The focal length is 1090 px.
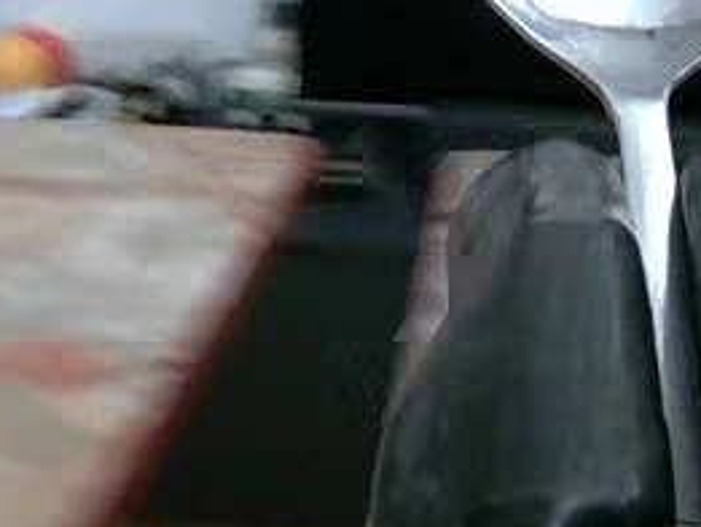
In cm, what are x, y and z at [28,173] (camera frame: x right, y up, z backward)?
(-22.7, 6.5, -80.9)

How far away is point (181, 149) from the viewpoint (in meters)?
0.86

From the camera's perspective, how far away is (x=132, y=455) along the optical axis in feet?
1.41

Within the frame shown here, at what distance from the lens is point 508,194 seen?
91 millimetres

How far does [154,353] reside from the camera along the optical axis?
504mm

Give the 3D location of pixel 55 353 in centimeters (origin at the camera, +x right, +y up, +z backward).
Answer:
(-12.8, -4.0, -50.4)

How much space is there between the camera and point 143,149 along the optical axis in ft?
2.83

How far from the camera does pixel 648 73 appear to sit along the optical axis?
0.11m

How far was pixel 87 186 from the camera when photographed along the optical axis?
2.552 feet

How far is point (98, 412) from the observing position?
45.7 cm

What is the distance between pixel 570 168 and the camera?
0.307 feet
